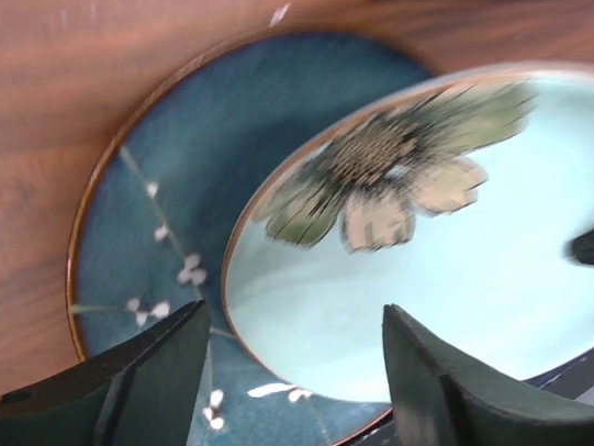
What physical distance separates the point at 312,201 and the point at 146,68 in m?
0.09

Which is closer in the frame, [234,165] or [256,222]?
[256,222]

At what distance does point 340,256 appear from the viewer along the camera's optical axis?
0.19 metres

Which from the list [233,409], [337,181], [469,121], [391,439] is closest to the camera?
[469,121]

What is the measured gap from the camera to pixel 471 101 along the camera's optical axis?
0.12 metres

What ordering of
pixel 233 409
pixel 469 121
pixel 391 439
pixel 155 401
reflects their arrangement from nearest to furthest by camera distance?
pixel 155 401 → pixel 469 121 → pixel 233 409 → pixel 391 439

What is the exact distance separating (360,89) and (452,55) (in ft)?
0.26

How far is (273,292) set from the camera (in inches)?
7.45

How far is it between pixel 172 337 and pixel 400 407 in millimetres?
63

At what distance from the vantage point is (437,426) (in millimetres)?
79

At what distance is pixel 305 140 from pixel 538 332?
157 mm

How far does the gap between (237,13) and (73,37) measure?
6.4 cm

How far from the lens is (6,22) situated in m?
0.15

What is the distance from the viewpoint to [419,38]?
0.22m

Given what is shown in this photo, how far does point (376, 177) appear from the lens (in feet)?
0.51

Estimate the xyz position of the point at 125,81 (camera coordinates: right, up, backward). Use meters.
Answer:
(-0.066, 0.055, -0.170)

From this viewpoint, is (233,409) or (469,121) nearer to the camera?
(469,121)

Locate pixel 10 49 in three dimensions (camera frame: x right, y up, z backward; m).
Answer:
(-0.099, 0.059, -0.153)

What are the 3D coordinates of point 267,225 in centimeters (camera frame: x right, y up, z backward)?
(-1.1, -0.1, -16.1)

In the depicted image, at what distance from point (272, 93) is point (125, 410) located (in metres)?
0.13

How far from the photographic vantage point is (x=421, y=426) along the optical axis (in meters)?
0.09

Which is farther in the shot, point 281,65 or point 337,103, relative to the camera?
point 337,103

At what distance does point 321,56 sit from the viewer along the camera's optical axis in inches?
6.88
